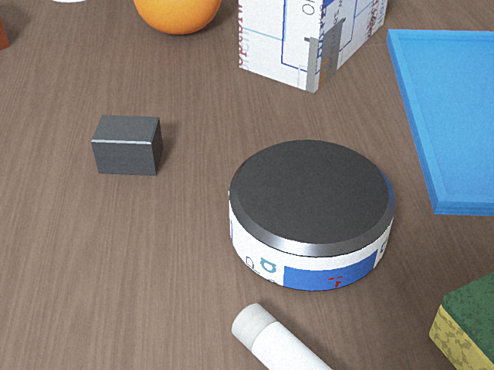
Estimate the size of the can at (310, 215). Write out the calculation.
Real size ≈ 8.0 cm
Edge pixels: (230, 215), (393, 215)
Apparent size = 393 - 230 = 163 px
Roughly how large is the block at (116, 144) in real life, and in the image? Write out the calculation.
Real size ≈ 4.4 cm
Edge pixels: (91, 143), (162, 146)
Apparent size = sqrt((162 - 91)^2 + (146 - 143)^2) = 71 px
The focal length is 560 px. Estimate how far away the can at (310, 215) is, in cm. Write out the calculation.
Depth = focal length * real size / apparent size = 560 * 8.0 / 163 = 27.5 cm
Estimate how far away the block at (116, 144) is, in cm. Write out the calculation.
Depth = focal length * real size / apparent size = 560 * 4.4 / 71 = 34.7 cm
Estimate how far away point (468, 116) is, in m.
0.38
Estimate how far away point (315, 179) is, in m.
0.29
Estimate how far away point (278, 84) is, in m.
0.42
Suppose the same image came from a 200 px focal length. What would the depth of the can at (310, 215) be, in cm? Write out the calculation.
Depth = focal length * real size / apparent size = 200 * 8.0 / 163 = 9.8 cm
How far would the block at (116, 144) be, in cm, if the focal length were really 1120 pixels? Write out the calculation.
Depth = focal length * real size / apparent size = 1120 * 4.4 / 71 = 69.4 cm
